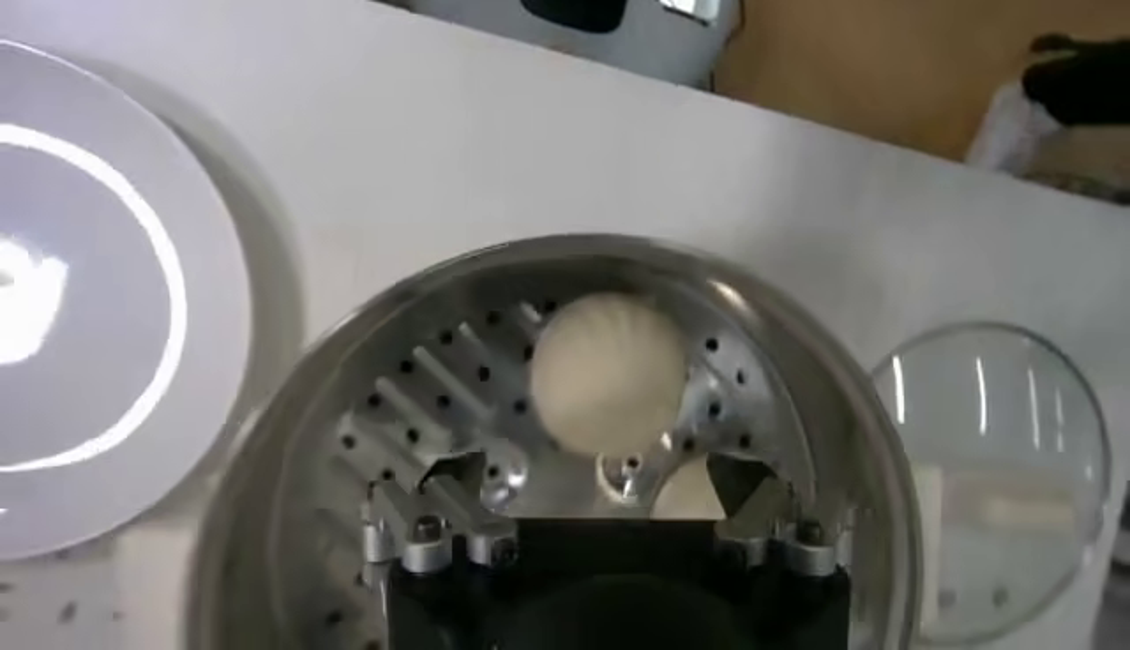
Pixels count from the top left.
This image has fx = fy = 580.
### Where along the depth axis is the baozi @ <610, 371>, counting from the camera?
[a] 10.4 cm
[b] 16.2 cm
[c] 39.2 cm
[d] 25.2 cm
[d] 25.2 cm

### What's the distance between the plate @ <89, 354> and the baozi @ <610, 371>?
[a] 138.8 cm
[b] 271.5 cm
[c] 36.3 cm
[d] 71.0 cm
[c] 36.3 cm

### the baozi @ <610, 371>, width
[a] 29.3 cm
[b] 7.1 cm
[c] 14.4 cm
[b] 7.1 cm

